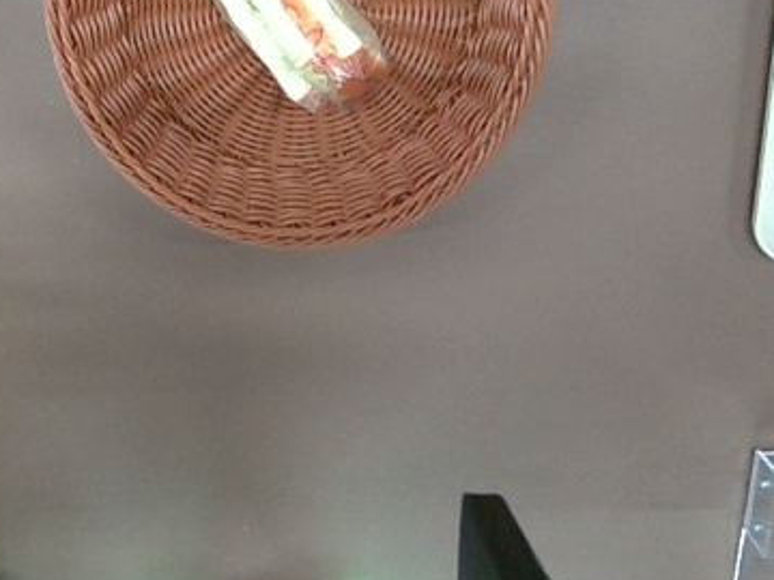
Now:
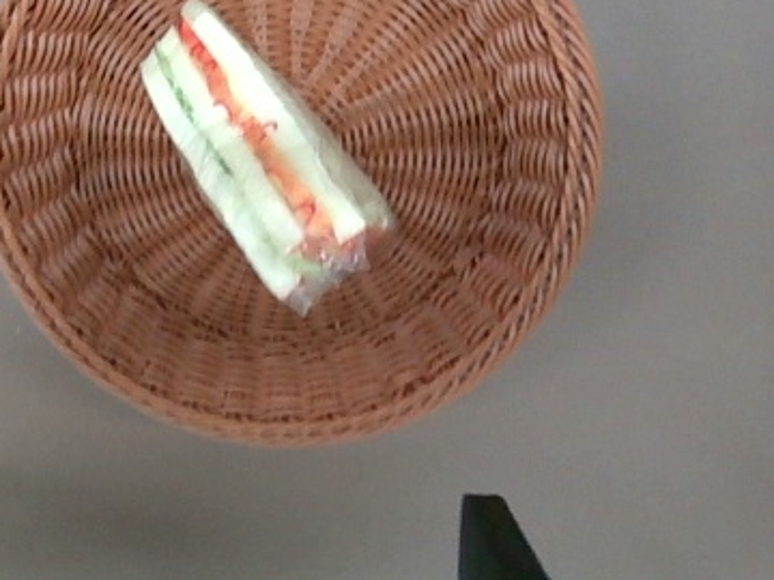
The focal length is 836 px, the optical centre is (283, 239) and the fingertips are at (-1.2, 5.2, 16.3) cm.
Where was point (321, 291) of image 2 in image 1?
[327, 101]
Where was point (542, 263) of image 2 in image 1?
[506, 95]
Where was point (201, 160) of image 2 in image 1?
[232, 1]
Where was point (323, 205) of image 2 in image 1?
[329, 29]
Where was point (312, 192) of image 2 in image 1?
[321, 20]
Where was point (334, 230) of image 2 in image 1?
[338, 49]
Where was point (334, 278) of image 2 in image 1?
[337, 91]
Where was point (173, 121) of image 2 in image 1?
out of view
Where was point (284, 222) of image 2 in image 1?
[299, 43]
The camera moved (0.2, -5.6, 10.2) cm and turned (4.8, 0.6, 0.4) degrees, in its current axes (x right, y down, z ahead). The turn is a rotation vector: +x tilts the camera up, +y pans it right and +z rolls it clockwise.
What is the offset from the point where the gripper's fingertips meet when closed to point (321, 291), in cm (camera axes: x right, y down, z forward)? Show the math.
Same point in image 1: (327, 101)
Lens distortion: small
Corrected for the turn = (327, 101) rotated by (-4.8, -0.6, -0.4) degrees = (317, 172)
Parallax in y = 172 - 291 = -119 px
Pixels from centre = 172 - 239 = -67 px
Depth = (focal length * move down - pixels from centre * move ahead) / parallax = (836 * (-5.6) - (-67) * 10.2) / (-119) = (-4681.6 - (-683.4)) / (-119) = -3998.2 / (-119) = 33.6 cm
Right of the camera = (x - centre x) * depth / focal length = (321 - 283) * 33.6 / 836 = 1.5 cm
Down from the camera = (y - centre y) * depth / focal length = (291 - 239) * 33.6 / 836 = 2.1 cm
Offset = (right, down, depth) - fingertips = (1.5, 2.1, 33.6) - (-1.2, 5.2, 16.3) = (2.7, -3.1, 17.3) cm
Between the fingers? no
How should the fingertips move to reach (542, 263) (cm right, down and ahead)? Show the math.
Same point in image 1: (506, 95)
Lens distortion: small
Corrected for the turn = (506, 95) rotated by (-4.8, -0.6, -0.4) degrees = (494, 165)
Parallax in y = 165 - 263 = -98 px
Pixels from centre = 165 - 239 = -74 px
Depth = (focal length * move down - pixels from centre * move ahead) / parallax = (836 * (-5.6) - (-74) * 10.2) / (-98) = (-4681.6 - (-754.8)) / (-98) = -3926.8 / (-98) = 40.1 cm
Right of the camera = (x - centre x) * depth / focal length = (542 - 283) * 40.1 / 836 = 12.4 cm
Down from the camera = (y - centre y) * depth / focal length = (263 - 239) * 40.1 / 836 = 1.2 cm
Offset = (right, down, depth) - fingertips = (12.4, 1.2, 40.1) - (-1.2, 5.2, 16.3) = (13.6, -4.0, 23.8) cm
Between the fingers? no
